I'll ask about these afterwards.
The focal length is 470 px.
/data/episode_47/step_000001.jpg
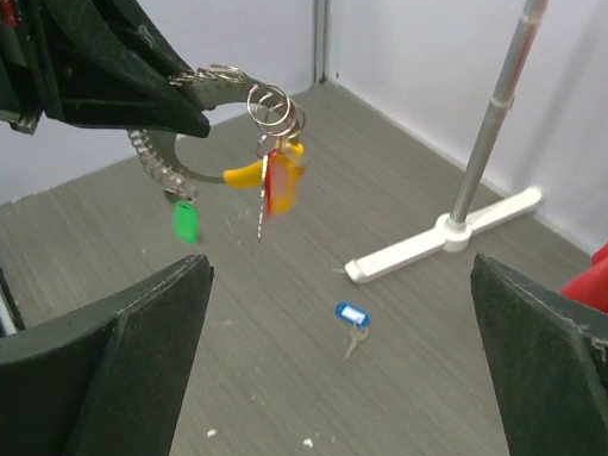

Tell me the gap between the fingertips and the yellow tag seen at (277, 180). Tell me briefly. Something like 152 mm.
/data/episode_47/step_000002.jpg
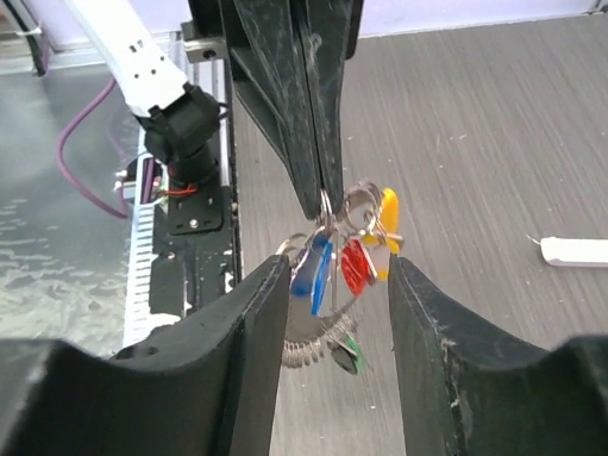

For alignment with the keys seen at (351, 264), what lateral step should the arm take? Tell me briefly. Roughly 5 mm right.
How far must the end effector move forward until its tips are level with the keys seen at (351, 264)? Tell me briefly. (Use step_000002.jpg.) Something like 36 mm.
